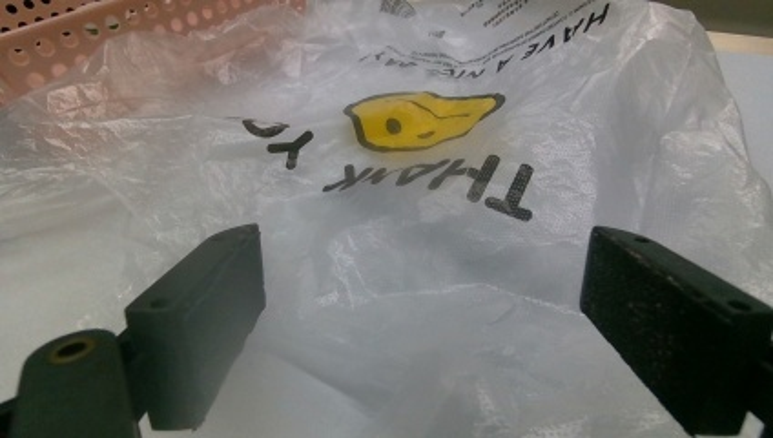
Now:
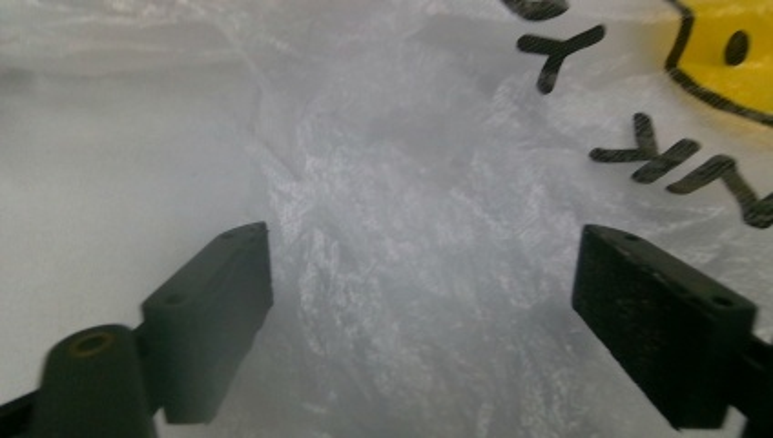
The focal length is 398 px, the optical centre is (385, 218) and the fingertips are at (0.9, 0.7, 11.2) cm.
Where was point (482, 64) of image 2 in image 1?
[251, 163]
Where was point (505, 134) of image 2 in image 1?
[275, 193]
